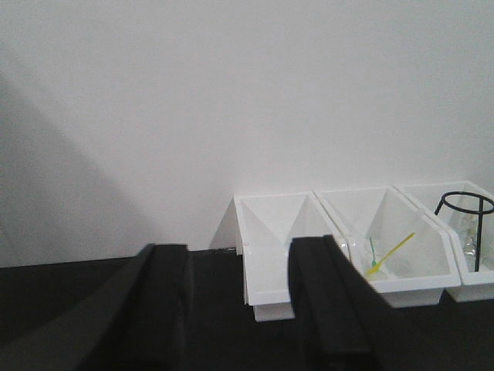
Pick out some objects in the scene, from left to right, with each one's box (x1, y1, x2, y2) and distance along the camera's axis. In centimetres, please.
1. white plastic bin: [234, 192, 348, 322], 74.0 cm
2. white plastic bin: [316, 187, 460, 308], 62.1 cm
3. white plastic bin: [397, 180, 494, 301], 58.0 cm

